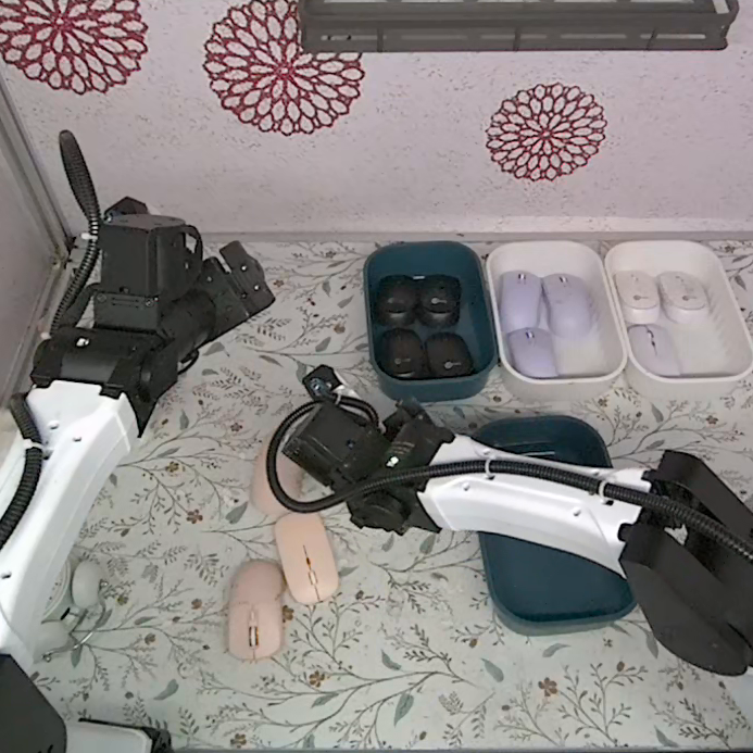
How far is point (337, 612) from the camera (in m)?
0.878
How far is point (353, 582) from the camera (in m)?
0.900
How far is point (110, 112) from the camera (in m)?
1.109
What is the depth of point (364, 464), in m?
0.704
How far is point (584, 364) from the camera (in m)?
1.080
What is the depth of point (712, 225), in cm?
127.7
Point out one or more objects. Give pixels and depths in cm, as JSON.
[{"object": "large purple mouse bottom", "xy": [572, 301], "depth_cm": 112.1}, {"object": "black mouse", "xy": [391, 297], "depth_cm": 113.0}]
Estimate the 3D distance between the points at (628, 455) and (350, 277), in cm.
46.7
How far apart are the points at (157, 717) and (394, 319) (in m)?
0.557
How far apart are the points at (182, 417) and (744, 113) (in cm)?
86.6
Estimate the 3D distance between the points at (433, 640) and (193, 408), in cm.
42.3
